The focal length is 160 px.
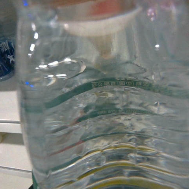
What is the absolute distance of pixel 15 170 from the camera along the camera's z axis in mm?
641

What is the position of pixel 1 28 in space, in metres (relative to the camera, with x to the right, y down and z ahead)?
(-0.338, -0.240, 0.578)

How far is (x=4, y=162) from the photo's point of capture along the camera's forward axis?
2.252ft

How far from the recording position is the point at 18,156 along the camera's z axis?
0.690 m

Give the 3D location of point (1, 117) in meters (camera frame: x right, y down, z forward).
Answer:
(-0.254, 0.063, 0.427)

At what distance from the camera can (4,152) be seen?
72.8cm

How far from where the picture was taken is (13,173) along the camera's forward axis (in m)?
0.652

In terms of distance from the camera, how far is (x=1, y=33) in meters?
0.585

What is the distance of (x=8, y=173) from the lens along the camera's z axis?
0.664 meters

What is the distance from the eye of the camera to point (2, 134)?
2.651 feet

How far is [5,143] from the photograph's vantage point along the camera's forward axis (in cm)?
78.0
